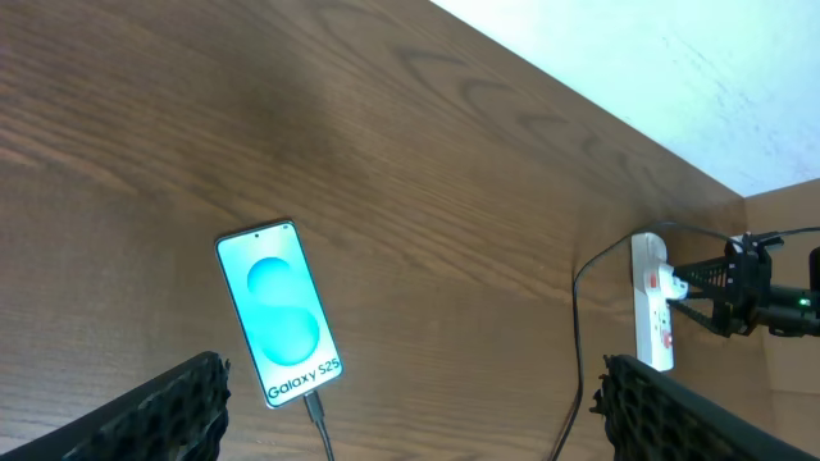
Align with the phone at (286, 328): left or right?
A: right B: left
B

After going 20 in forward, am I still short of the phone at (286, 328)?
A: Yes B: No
B

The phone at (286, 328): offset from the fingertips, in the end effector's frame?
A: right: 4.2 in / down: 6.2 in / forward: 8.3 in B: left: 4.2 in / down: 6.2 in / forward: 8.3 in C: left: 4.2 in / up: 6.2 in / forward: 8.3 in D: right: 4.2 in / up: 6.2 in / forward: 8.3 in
B

